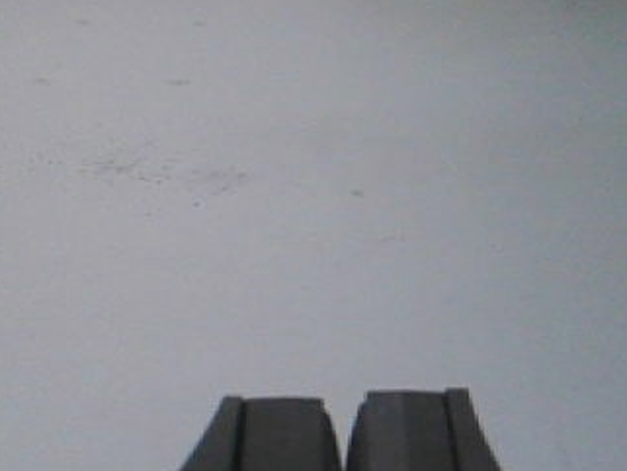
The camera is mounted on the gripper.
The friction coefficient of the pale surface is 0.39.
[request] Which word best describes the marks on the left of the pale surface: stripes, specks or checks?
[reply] Specks
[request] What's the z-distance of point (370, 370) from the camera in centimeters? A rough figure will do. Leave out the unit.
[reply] 148
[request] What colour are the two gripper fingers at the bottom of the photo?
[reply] Dark grey, nearly black
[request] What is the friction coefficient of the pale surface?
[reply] The pale surface has a friction coefficient of 0.39.
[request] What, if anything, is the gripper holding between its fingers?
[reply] The gripper isn't holding anything.
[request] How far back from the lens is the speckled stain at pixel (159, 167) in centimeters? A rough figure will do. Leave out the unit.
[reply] 206
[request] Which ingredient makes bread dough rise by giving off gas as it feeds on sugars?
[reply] Yeast makes bread dough rise.
